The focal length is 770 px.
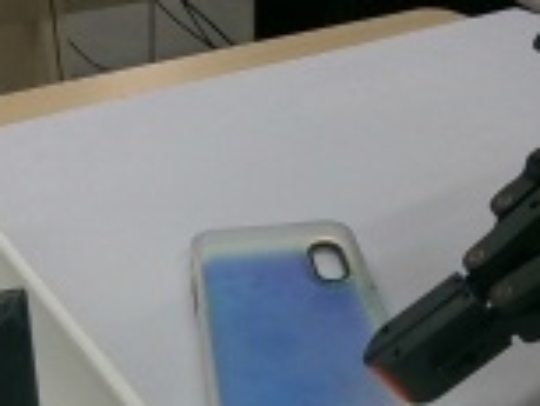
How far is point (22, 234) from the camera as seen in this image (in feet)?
1.16

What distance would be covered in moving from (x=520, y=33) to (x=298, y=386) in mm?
480

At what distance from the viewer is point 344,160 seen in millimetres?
435

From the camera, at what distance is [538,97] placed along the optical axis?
1.744 ft

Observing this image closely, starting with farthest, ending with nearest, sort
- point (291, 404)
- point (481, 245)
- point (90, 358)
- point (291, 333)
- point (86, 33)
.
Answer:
1. point (86, 33)
2. point (291, 333)
3. point (291, 404)
4. point (481, 245)
5. point (90, 358)

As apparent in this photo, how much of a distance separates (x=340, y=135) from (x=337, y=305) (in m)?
0.17

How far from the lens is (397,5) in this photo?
4.993 ft

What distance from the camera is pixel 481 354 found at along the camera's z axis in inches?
8.88

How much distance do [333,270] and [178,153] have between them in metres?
0.14

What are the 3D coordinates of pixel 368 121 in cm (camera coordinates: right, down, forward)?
(6.2, -5.0, 48.6)

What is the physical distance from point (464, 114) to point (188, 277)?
0.820ft

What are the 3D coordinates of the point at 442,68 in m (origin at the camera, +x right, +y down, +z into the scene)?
(0.127, -0.097, 0.571)

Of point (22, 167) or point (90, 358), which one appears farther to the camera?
point (22, 167)

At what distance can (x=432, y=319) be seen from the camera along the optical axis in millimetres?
226

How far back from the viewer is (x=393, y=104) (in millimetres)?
510

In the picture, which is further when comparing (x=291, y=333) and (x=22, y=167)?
(x=22, y=167)

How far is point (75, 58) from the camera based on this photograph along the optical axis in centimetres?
183.0

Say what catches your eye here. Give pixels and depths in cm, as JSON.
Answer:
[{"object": "phone case", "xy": [294, 347], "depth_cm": 29.0}]
